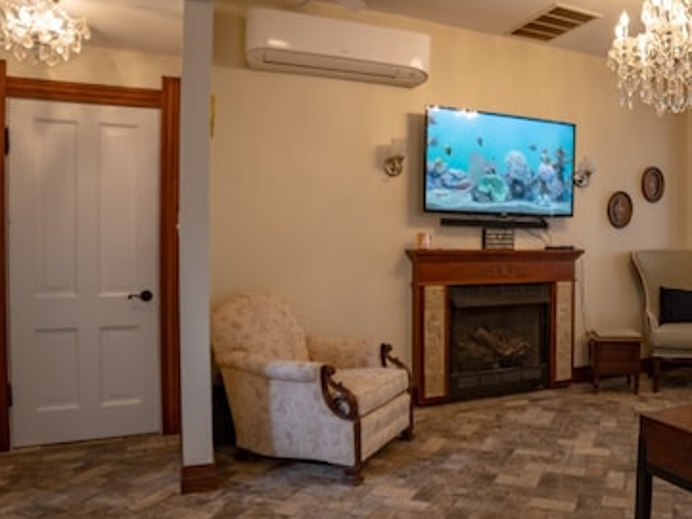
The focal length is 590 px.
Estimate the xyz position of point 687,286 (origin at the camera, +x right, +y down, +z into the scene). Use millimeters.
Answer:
(3003, 234, 4795)

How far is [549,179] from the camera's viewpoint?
459 centimetres

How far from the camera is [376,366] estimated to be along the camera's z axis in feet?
12.0

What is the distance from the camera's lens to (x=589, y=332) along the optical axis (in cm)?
473

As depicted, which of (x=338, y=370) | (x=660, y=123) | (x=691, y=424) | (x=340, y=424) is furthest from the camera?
(x=660, y=123)

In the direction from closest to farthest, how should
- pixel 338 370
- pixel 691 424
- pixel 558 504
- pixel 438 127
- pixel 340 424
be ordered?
pixel 691 424, pixel 558 504, pixel 340 424, pixel 338 370, pixel 438 127

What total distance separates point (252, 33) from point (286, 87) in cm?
45

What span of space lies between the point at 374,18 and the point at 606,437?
3236 millimetres

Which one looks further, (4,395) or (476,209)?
(476,209)

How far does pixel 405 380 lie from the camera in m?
3.46

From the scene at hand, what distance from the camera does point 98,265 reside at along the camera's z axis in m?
3.81

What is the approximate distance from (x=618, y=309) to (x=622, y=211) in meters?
0.88

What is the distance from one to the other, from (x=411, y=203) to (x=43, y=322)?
2.41 meters

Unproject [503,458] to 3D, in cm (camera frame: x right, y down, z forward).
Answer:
(87, 111, 317)

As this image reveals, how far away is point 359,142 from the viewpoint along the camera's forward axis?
4.24m

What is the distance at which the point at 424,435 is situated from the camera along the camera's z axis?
3630 millimetres

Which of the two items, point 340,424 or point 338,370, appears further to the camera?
point 338,370

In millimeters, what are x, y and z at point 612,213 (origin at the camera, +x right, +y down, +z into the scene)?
(2352, -410, 4929)

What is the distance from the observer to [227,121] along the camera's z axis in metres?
3.98

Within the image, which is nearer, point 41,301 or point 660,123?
point 41,301

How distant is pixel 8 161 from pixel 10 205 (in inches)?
9.7

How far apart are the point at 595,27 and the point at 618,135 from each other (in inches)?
42.7

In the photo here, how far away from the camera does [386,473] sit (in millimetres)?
3062
